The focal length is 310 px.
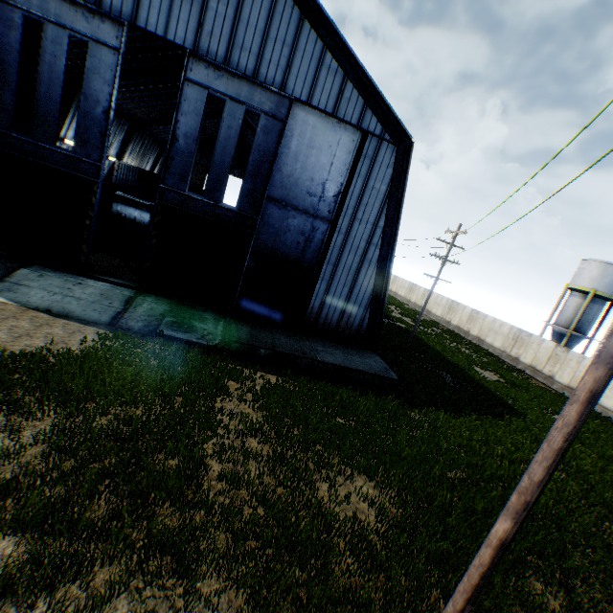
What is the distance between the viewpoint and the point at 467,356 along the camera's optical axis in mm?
27391

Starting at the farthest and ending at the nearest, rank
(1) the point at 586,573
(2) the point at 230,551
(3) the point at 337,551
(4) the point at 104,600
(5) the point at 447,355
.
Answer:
(5) the point at 447,355 → (1) the point at 586,573 → (3) the point at 337,551 → (2) the point at 230,551 → (4) the point at 104,600

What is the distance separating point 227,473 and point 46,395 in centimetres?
447

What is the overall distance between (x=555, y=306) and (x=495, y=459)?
102 ft

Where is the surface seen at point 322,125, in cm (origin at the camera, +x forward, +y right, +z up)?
(1436, 74, 846)

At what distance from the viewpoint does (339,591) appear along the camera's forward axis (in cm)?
526

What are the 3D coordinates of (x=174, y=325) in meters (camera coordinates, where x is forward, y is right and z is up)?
(13.26, -5.70, -0.81)

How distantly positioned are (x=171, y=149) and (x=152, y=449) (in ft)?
40.8

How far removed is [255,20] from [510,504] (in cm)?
1771

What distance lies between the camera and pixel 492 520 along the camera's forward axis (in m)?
8.29

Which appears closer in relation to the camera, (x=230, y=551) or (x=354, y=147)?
(x=230, y=551)

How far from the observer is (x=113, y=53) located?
40.2 feet

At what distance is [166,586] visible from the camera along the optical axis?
471 cm

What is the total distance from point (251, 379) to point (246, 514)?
531cm

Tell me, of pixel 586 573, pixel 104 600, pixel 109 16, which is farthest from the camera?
pixel 109 16

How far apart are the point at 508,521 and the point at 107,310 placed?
14.2 metres

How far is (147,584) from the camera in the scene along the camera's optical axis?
477 centimetres

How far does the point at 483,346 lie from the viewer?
34.6m

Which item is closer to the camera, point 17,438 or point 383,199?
point 17,438

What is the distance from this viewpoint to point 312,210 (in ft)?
50.4

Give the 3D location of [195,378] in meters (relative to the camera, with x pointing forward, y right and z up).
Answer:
(10.26, -3.70, -2.42)

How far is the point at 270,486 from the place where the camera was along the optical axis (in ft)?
22.4

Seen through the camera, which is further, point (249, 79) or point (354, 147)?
point (354, 147)
